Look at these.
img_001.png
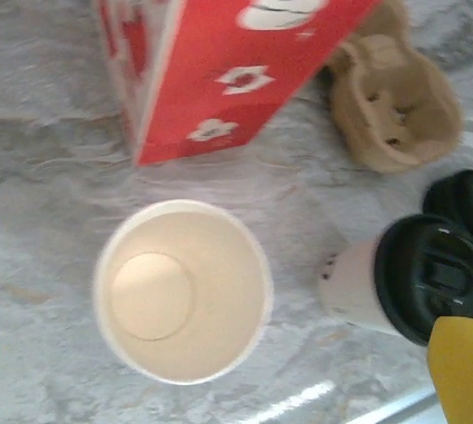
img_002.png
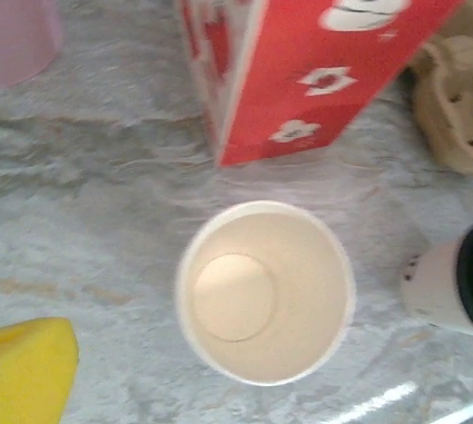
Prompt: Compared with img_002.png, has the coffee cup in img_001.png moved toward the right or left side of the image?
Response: left

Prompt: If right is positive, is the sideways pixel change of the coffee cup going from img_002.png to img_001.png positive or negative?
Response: negative

